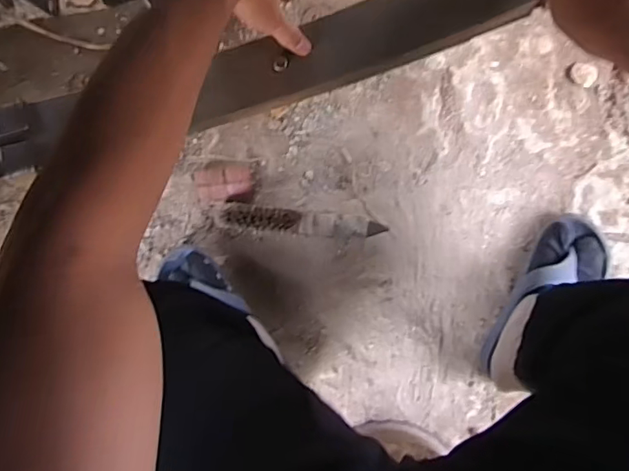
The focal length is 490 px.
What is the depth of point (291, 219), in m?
0.663
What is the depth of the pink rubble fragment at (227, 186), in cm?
69.1
